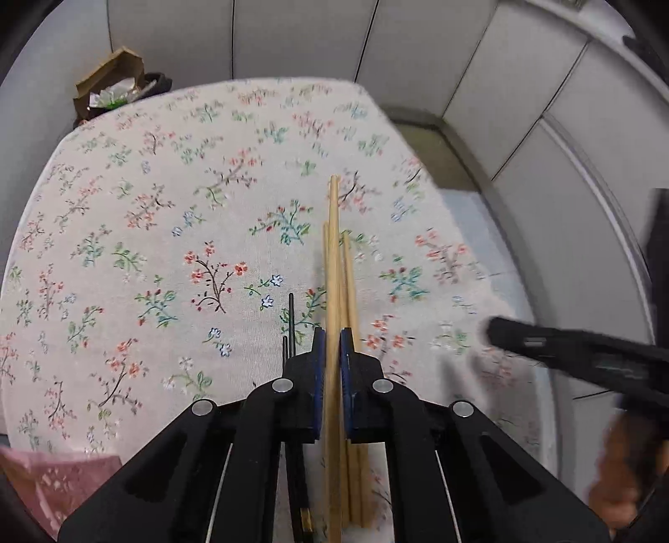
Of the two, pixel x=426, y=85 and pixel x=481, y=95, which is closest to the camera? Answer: pixel x=481, y=95
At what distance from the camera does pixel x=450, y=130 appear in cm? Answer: approx. 84.2 cm
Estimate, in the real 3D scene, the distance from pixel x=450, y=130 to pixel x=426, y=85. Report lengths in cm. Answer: approx. 21.2 cm
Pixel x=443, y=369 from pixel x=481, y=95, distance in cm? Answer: approx. 91.9 cm
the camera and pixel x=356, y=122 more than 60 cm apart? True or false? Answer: false
